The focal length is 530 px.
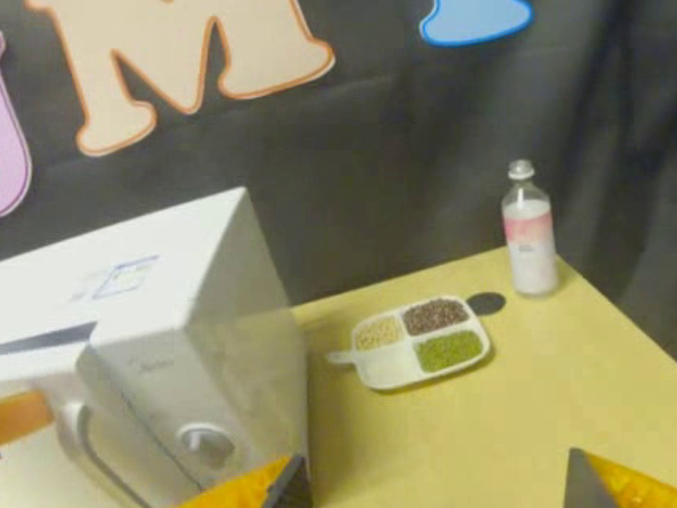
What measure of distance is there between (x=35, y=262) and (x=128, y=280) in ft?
0.80

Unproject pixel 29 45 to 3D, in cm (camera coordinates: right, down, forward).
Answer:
(-44.8, -31.9, 56.1)

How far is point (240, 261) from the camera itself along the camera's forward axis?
18.72 inches

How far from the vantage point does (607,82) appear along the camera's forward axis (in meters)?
0.65

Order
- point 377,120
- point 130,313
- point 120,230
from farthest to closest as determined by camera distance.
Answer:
point 377,120 > point 120,230 > point 130,313

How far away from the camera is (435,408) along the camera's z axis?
1.645 ft

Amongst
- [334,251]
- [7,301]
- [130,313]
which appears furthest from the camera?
[334,251]

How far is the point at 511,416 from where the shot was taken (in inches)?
17.88

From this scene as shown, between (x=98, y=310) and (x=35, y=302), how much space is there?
0.365 ft

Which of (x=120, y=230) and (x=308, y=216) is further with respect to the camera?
(x=308, y=216)

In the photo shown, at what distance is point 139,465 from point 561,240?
0.69m

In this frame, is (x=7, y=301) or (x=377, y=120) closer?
(x=7, y=301)

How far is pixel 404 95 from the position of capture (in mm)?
652

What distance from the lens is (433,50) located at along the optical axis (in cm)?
62.5

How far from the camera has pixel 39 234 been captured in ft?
2.28

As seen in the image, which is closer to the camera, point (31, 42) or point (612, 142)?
point (31, 42)

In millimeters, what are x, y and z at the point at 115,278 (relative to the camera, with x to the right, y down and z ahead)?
(-192, 23, 410)

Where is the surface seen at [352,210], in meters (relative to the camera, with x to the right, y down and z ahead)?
(0.018, -0.070, 0.721)

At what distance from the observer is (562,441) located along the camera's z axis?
40.1 centimetres

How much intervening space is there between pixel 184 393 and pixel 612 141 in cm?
71.1

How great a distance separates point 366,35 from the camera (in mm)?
609

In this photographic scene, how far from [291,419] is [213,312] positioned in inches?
6.75

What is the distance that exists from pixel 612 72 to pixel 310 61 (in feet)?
1.46
